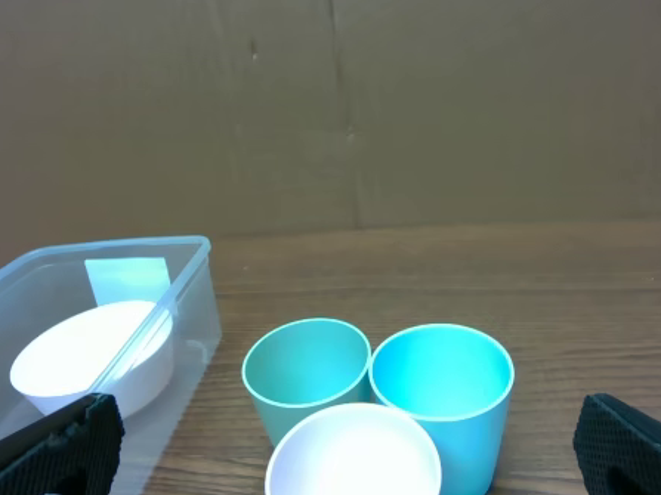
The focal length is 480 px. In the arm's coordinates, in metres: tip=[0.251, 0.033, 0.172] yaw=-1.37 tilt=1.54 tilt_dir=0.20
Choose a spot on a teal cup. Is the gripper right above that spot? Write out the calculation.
Teal cup: at (442, 365)
Spot straight below the gripper: below the image
Error right in the image ≈ 0.045 m
Error up in the image ≈ 0.162 m
Image right, in the arm's axes = (cos(yaw), sin(yaw)) = (cos(-1.37), sin(-1.37)) = (0.199, -0.980)
Image up, in the arm's axes = (-sin(yaw), cos(yaw)) = (0.980, 0.199)
Move = error right × image right + error up × image up = 0.045 × (0.199, -0.980) + 0.162 × (0.980, 0.199) = (0.168, -0.012) m
Target = tip + move = (0.251, 0.033) + (0.168, -0.012) = (0.419, 0.021) m
Length of the move = √(0.168² + (-0.012)²) = 0.168 m
Lined up (within 0.02 m)? 0.168 ≥ 0.02, so no
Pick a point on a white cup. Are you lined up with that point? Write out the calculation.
White cup: at (354, 460)
Spot straight below the gripper: below the image
Error right in the image ≈ -0.009 m
Error up in the image ≈ 0.087 m
Image right, in the arm's axes = (cos(yaw), sin(yaw)) = (cos(-1.37), sin(-1.37)) = (0.199, -0.980)
Image up, in the arm's axes = (-sin(yaw), cos(yaw)) = (0.980, 0.199)
Move = error right × image right + error up × image up = -0.009 × (0.199, -0.980) + 0.087 × (0.980, 0.199) = (0.083, 0.026) m
Target = tip + move = (0.251, 0.033) + (0.083, 0.026) = (0.334, 0.059) m
Length of the move = √(0.083² + 0.026²) = 0.087 m
Lined up (within 0.02 m)? 0.087 ≥ 0.02, so no
